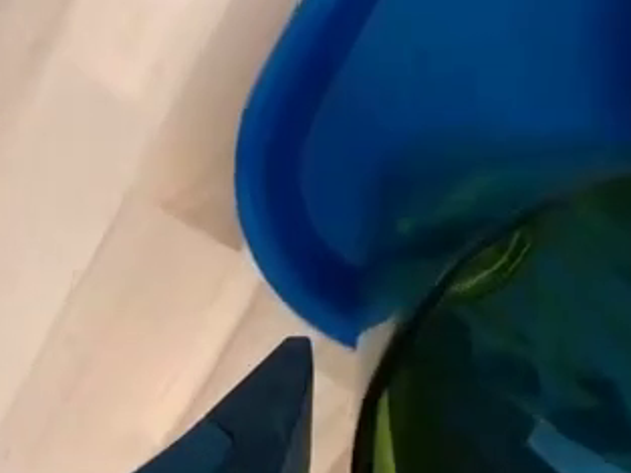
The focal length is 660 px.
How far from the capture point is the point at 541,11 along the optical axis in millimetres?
232

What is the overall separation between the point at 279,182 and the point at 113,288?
0.079 metres

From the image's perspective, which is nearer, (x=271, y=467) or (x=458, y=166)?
(x=271, y=467)

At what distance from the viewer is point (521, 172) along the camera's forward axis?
24.3cm

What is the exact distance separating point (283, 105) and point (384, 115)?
37 millimetres

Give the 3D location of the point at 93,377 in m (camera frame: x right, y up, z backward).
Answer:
(-0.091, -0.058, -0.263)

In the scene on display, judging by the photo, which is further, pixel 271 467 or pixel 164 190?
pixel 164 190

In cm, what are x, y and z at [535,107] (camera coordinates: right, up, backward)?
(7.9, 4.6, -23.9)

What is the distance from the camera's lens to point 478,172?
24.4 centimetres

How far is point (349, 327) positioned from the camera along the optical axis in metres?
0.244

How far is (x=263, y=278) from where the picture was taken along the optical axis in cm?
25.4

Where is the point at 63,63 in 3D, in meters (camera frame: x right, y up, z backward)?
(-0.091, 0.063, -0.233)

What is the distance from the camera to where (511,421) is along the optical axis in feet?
0.245

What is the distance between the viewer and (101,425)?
0.881 ft

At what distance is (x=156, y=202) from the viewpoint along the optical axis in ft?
0.807

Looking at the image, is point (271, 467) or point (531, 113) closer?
point (271, 467)

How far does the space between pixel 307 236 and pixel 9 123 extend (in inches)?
4.67

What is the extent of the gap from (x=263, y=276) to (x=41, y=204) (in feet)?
0.293

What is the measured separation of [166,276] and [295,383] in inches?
7.00

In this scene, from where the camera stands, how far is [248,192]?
234 mm

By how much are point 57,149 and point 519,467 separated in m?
0.219
